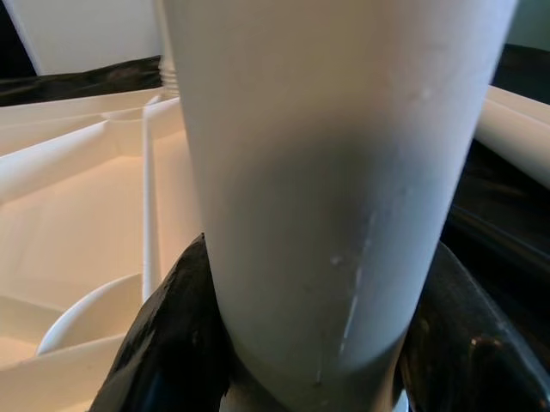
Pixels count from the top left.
Operator: What's the camera depth reading for pixel (x=339, y=354)? Give it in inches. No need to be exact.
Robot: 2 inches
Operator: So how far away from us is pixel (x=449, y=253) in this picture? Give it in inches. No need to be exact.
Robot: 3 inches
Operator: Less than 5 inches from the camera: is that where pixel (x=240, y=354) is?
Robot: Yep
Operator: Pixel (x=240, y=354) is how far from pixel (x=388, y=324)? Give it in inches. No need to be exact.
Robot: 1 inch
Operator: Say the depth of pixel (x=388, y=324). Give it in inches. No need to be exact.
Robot: 2 inches
Operator: Calculate the distance from pixel (x=476, y=286) to pixel (x=339, y=354). Give it in inches. No need to be exact.
Robot: 1 inch
